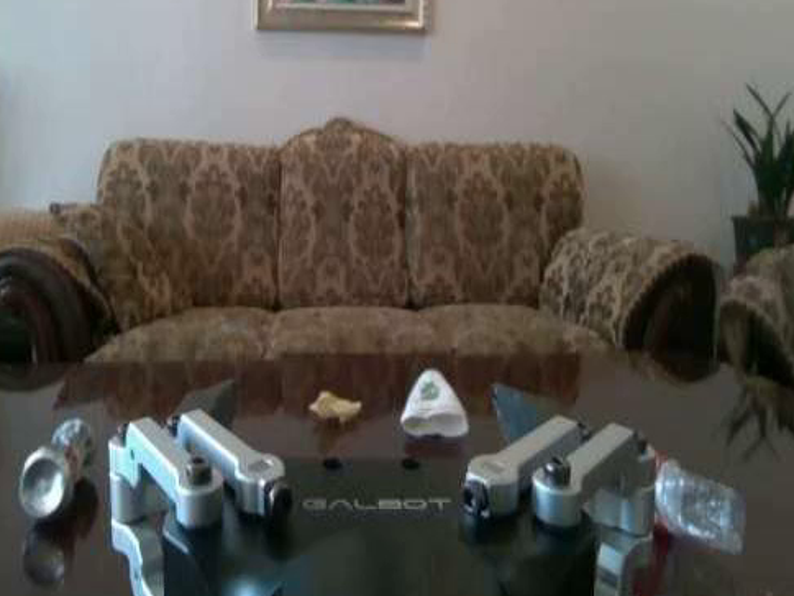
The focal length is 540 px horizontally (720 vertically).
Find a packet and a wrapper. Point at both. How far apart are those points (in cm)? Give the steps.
Packet: pixel (433, 404), depth ≈ 84.3 cm
Wrapper: pixel (694, 499), depth ≈ 57.0 cm
Difference across the image ≈ 22.9 cm
Depth difference = 84.3 - 57.0 = 27.3 cm
Total distance = √(difference across the image² + depth difference²) = √(22.9² + 27.3²) = 35.6 cm
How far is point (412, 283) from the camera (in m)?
2.190
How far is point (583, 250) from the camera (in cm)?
203.4
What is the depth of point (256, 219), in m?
2.217
